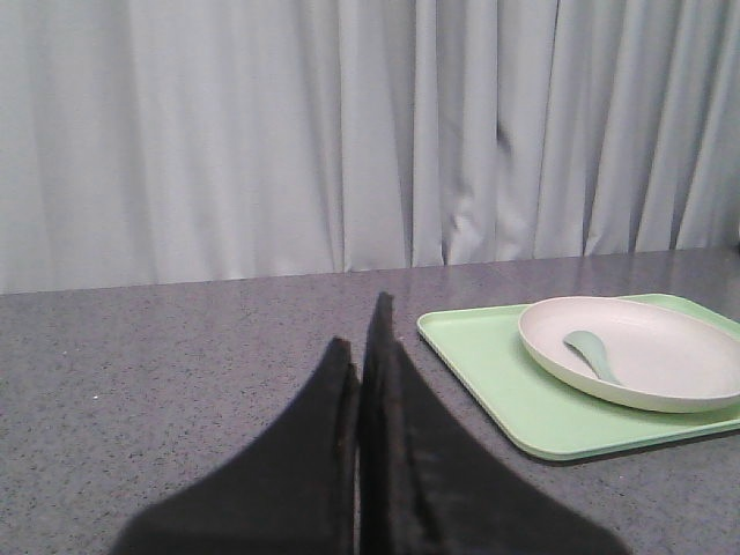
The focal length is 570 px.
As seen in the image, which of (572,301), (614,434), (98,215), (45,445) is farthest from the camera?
(98,215)

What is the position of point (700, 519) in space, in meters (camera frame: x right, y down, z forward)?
(0.223, 0.182, 0.387)

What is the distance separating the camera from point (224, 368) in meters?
0.564

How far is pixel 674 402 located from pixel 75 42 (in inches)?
28.91

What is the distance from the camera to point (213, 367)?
566 millimetres

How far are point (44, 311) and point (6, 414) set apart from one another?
22.7 centimetres

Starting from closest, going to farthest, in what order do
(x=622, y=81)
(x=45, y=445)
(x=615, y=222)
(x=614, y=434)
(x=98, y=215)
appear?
(x=45, y=445)
(x=614, y=434)
(x=98, y=215)
(x=622, y=81)
(x=615, y=222)

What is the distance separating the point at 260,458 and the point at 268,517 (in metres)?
0.016

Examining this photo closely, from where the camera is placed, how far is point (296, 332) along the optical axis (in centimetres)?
64.5

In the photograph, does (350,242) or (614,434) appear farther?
(350,242)

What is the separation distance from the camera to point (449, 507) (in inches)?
2.46

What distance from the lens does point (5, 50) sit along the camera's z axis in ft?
2.144

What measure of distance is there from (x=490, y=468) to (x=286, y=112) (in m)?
0.727

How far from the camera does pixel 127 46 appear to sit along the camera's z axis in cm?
69.0

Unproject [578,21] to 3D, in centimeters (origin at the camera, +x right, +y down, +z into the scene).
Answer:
(29.9, -33.2, 82.4)

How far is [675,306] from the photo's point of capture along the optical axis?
2.416 ft

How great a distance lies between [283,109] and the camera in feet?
2.471

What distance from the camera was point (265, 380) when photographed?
0.542 m

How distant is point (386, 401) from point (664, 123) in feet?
3.201

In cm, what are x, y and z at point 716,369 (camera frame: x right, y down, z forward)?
(34.8, 11.8, 57.6)

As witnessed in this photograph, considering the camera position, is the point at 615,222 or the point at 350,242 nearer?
the point at 350,242

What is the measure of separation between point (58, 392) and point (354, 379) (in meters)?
0.498

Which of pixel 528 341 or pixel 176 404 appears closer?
pixel 176 404
